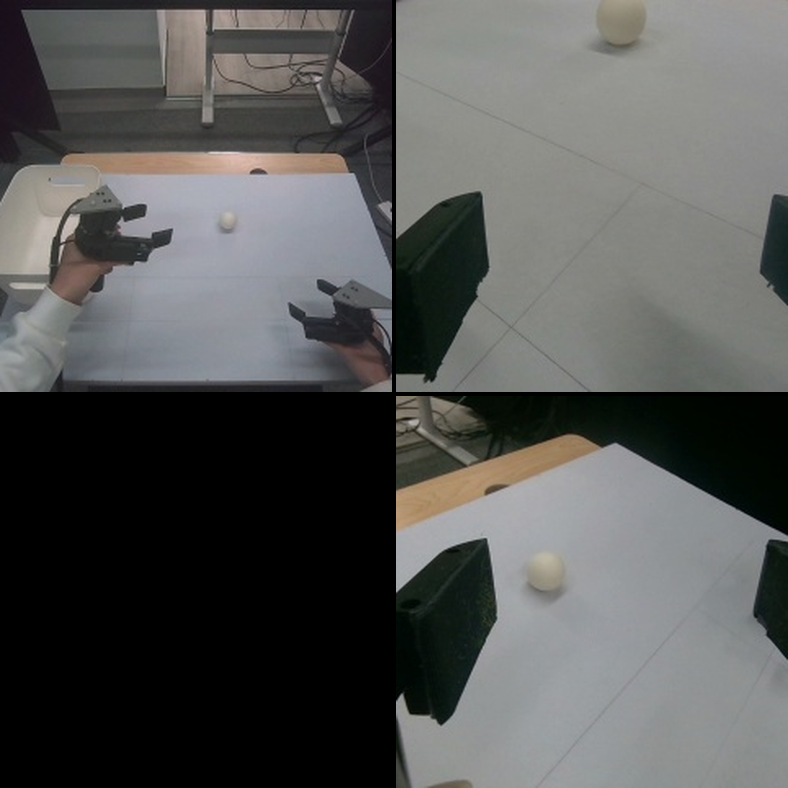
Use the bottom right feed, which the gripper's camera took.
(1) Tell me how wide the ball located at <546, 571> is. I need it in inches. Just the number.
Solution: 1.4
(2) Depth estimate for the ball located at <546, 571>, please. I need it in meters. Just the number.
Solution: 0.348
